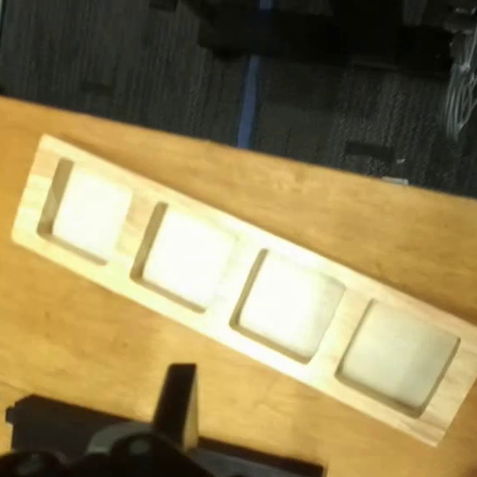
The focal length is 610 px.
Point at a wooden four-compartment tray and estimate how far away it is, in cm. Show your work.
Pixel: (326, 368)
Edges: (25, 184), (467, 392)
Size in the image = sqrt((467 - 25)**2 + (392 - 184)**2) = 488 px
Actual size ~ 22.2 cm
Depth = focal length * actual size / size in the image = 610 * 22.2 / 488 = 27.8 cm
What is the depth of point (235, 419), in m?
0.295
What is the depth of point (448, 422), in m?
0.262
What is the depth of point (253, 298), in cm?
28.1
